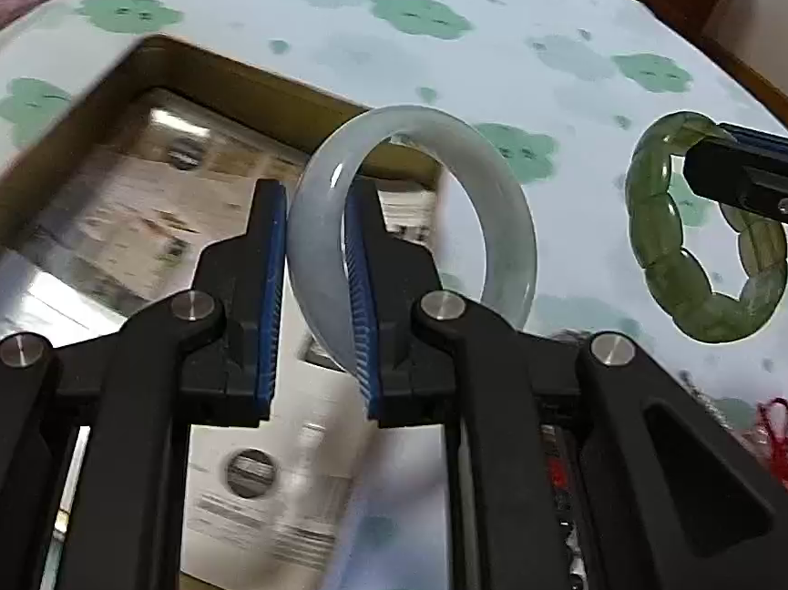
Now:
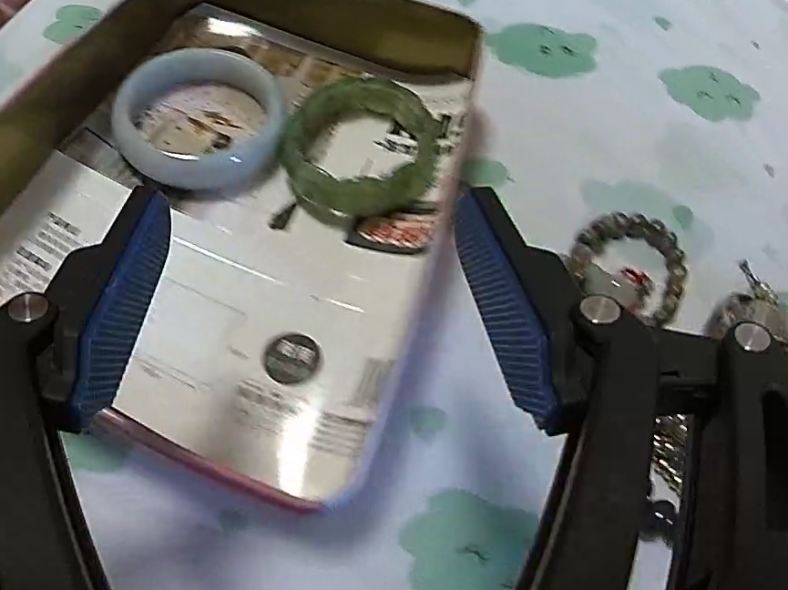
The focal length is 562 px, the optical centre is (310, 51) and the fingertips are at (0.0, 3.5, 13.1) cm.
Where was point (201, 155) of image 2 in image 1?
[156, 261]
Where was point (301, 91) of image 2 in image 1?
[256, 193]
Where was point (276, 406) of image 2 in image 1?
[238, 518]
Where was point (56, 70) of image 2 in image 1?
[9, 171]
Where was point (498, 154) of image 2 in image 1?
[453, 266]
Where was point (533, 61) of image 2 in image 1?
[493, 164]
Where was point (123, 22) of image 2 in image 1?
[80, 116]
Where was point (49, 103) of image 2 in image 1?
[7, 201]
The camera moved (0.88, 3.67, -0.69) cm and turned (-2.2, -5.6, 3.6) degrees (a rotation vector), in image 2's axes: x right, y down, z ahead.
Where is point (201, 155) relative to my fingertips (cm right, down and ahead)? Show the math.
Same point in image 1: (156, 261)
Lens distortion: too large to triangulate
Estimated depth ≈ 20.5 cm
Right of the camera = (x − centre x) × depth / focal length = (201 − 310) × 20.5 / 562 = -4.0 cm
Down from the camera = (y − centre y) × depth / focal length = (155 − 51) × 20.5 / 562 = 3.8 cm
Offset = (right, down, depth) − fingertips = (-4.0, 3.8, 20.5) − (0.0, 3.5, 13.1) = (-4.0, 0.3, 7.4) cm
Would closing now pinch that exact spot? no
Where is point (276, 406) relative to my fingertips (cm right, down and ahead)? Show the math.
Same point in image 1: (238, 518)
Lens distortion: too large to triangulate
Estimated depth ≈ 14.5 cm
Right of the camera ≈ -1.0 cm
Down from the camera ≈ 10.7 cm
Offset = (right, down, depth) − fingertips = (-1.0, 10.7, 14.5) − (0.0, 3.5, 13.1) = (-1.0, 7.2, 1.4) cm
Would closing now pinch that exact spot? no
